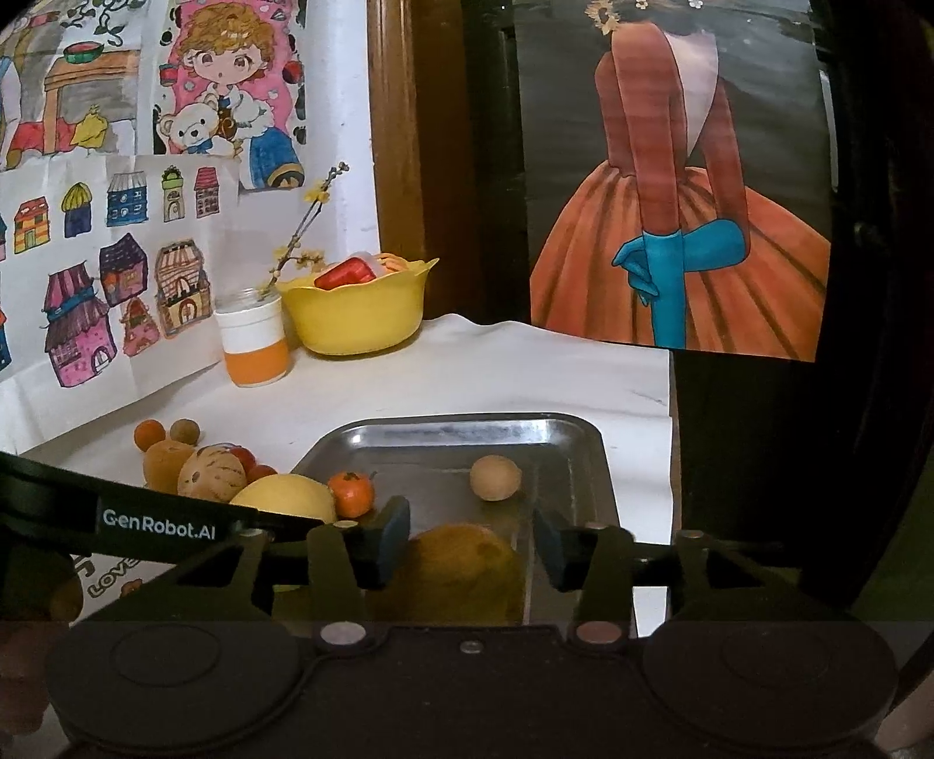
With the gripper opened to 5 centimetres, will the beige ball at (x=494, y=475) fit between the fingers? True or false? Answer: true
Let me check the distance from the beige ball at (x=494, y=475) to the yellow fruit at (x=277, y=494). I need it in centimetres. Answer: The distance is about 11.9 centimetres.
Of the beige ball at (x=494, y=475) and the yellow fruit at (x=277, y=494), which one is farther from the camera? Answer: The beige ball sits farther back.
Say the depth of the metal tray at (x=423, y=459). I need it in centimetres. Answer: About 30.4 centimetres from the camera.
